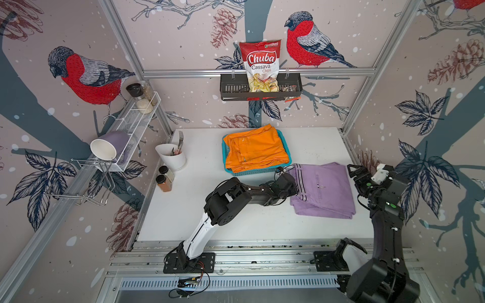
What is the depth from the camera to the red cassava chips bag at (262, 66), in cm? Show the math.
Real span ≈ 16.0 cm
Edges: (244, 67), (279, 65)
Span in pixels = √((279 - 244)² + (67 - 65)²) = 35 px
Focal length ≈ 180 px
Distance from the camera = focal length × real span / span in pixels = 180 × 16.0 / 35 = 82.3 cm
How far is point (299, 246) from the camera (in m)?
0.81
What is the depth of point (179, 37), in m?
0.85
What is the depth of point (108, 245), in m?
0.74
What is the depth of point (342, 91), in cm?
108.3
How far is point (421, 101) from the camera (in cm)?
71.7
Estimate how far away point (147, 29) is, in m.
0.81
